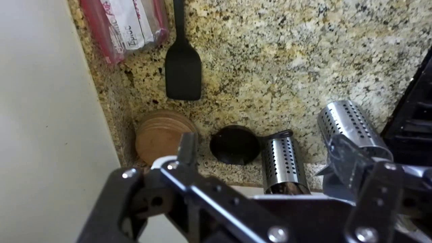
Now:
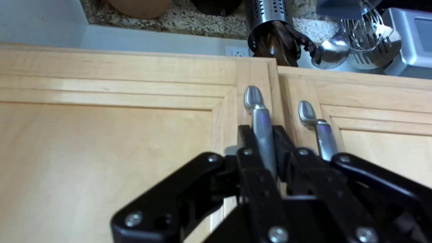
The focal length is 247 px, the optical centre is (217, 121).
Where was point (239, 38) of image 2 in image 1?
[257, 186]
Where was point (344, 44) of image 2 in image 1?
hidden
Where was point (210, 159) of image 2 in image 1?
on the gripper
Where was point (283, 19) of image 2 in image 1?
[296, 179]
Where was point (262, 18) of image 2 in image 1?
[276, 178]
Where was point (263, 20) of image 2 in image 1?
[277, 180]
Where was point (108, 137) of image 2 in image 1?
out of view
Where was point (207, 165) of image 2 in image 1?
on the gripper
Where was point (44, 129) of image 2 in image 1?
out of view
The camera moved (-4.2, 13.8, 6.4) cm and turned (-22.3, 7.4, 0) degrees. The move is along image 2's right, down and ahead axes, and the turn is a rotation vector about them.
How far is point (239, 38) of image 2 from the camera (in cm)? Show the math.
Match in image 1: (257, 186)
Lens distortion: small
Corrected for the turn = (257, 186) rotated by (22.3, -7.4, 0) degrees = (224, 88)
Parallax in y = 88 - 38 = 50 px
Pixels from centre = 88 - 121 = -33 px
Depth = (focal length · move down - pixels from centre · move ahead) / parallax = (247 · 13.8 - (-33) · 6.4) / 50 = (3408.6 - (-211.2)) / 50 = 3619.8 / 50 = 72.4 cm
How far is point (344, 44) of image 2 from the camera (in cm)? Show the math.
Match in image 1: hidden, so can't triangulate
Depth by eye ≈ 56.9 cm
